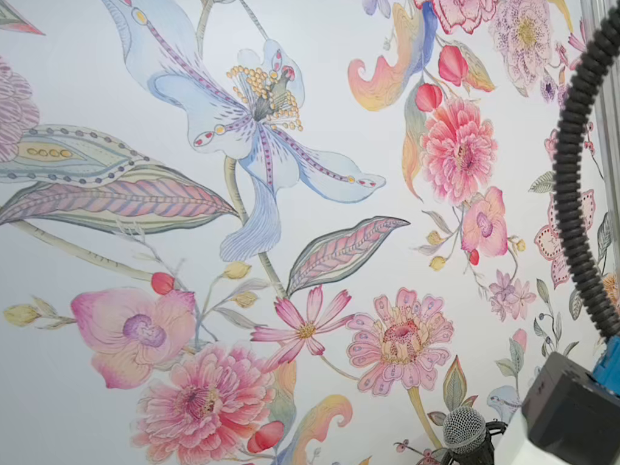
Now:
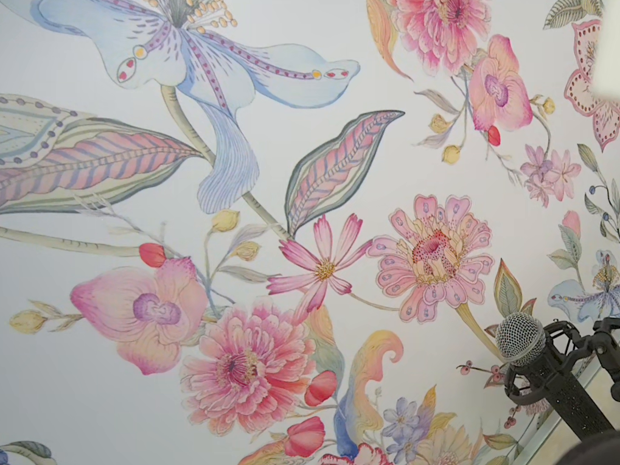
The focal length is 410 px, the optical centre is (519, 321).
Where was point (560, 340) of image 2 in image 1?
[496, 438]
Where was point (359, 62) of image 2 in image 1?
[386, 179]
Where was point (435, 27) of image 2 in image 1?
[450, 169]
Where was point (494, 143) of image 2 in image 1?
[473, 262]
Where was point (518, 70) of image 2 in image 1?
[503, 214]
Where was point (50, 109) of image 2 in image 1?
[129, 151]
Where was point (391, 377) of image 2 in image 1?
[333, 440]
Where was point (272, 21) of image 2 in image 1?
[329, 135]
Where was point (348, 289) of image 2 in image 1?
[321, 351]
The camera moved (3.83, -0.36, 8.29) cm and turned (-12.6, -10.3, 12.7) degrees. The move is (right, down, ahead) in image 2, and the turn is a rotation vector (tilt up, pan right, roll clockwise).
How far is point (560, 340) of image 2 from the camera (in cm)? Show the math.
Match in image 1: (496, 438)
Lens distortion: small, but non-square pixels can throw off triangulation
Depth by eye ≈ 44.6 cm
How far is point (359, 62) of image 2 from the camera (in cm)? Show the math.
Match in image 1: (386, 179)
Lens distortion: small, but non-square pixels can throw off triangulation
Depth by eye ≈ 40.3 cm
